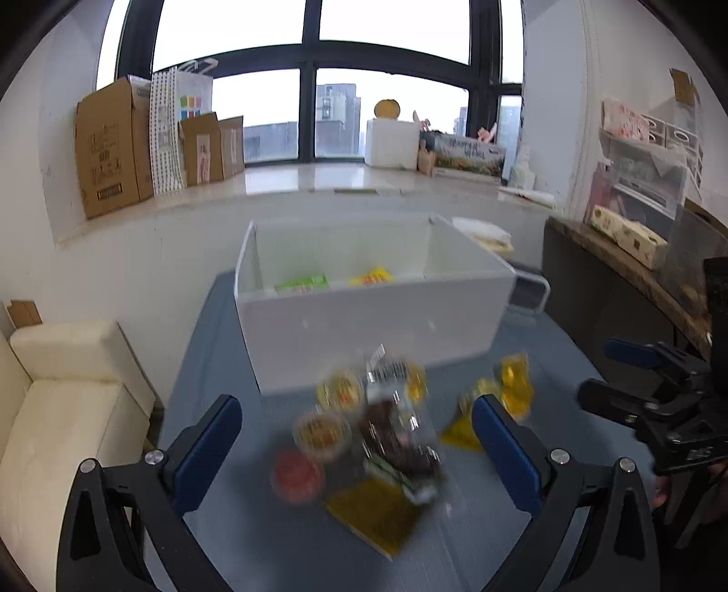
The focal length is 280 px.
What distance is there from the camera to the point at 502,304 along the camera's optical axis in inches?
11.44

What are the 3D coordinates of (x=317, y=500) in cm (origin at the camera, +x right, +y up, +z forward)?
(-3.3, -15.0, 19.0)

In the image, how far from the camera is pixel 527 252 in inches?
27.47

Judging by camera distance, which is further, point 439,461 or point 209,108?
point 209,108

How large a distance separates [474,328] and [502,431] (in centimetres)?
23.6

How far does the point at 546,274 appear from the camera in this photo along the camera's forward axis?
0.758 meters

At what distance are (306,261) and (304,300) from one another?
8.24 inches

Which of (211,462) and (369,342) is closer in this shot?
(211,462)

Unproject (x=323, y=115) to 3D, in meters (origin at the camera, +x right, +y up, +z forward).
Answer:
(-0.136, 0.763, 0.865)

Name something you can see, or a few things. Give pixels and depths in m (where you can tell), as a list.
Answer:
- green packet (303, 283)
- flat yellow-green packet (378, 515): 0.170 m
- yellow packet (372, 276)
- cream sofa (59, 410)
- dark foil packet (394, 437): 0.225 m
- blue-grey table (282, 547): 0.153 m

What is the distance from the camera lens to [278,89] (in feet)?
2.497

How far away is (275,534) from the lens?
16.1cm

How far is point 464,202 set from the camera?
580 millimetres

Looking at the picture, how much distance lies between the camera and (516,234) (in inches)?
25.77

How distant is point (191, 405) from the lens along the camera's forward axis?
0.820 feet

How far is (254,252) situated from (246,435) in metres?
0.238

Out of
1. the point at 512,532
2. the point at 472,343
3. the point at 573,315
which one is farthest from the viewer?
the point at 573,315

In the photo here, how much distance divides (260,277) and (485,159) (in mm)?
871
